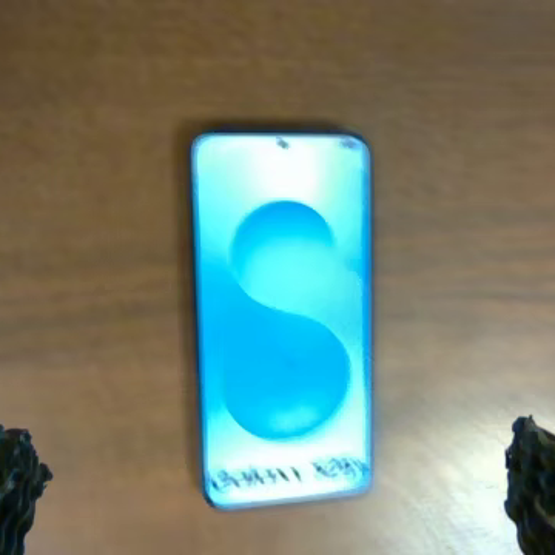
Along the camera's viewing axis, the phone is eight inches out.
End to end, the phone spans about six inches.
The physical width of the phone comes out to three inches.
